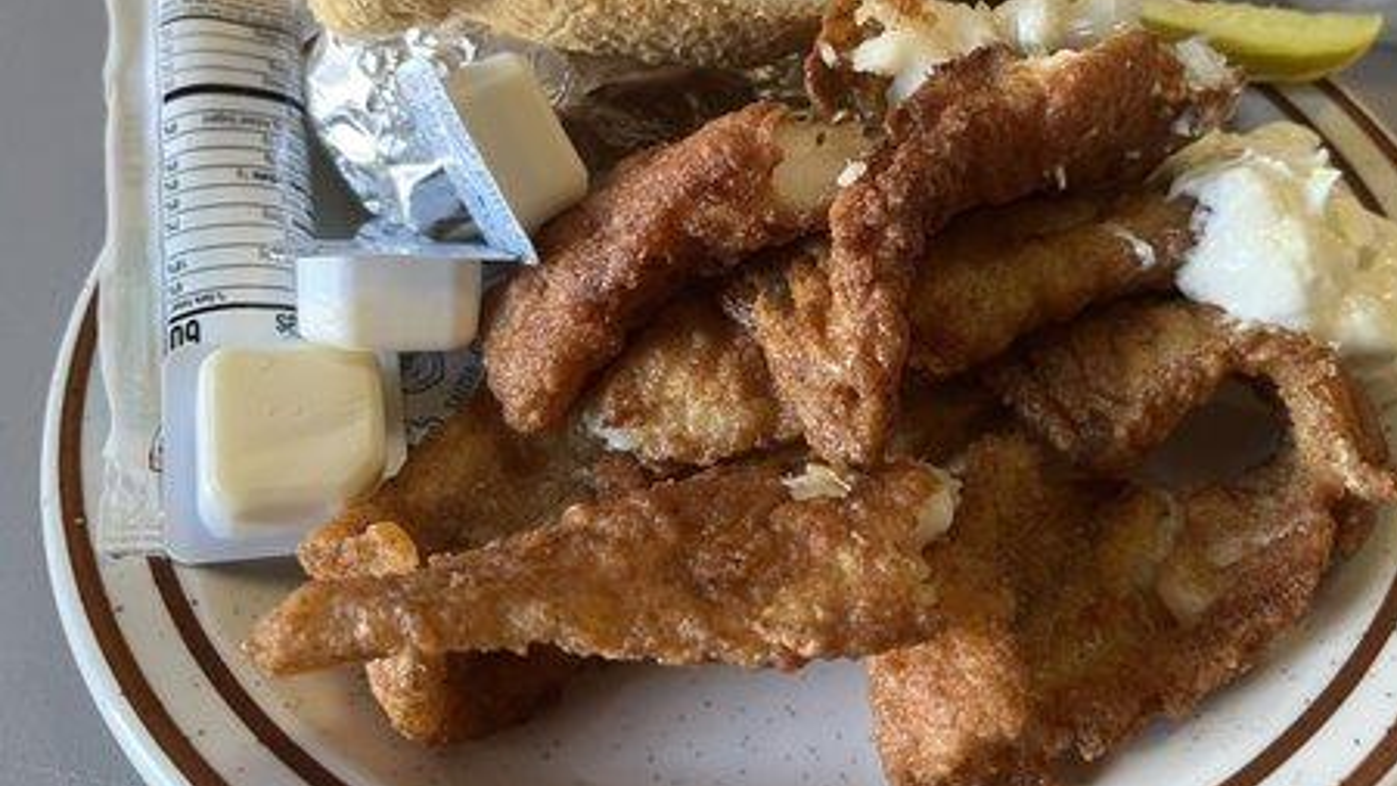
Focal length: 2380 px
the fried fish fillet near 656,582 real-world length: 11 cm
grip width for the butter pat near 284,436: 3 cm
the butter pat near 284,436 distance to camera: 41 cm
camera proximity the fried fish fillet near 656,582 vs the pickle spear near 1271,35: the fried fish fillet
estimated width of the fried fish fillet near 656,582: 3 cm
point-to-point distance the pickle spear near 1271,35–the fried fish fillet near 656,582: 19 cm
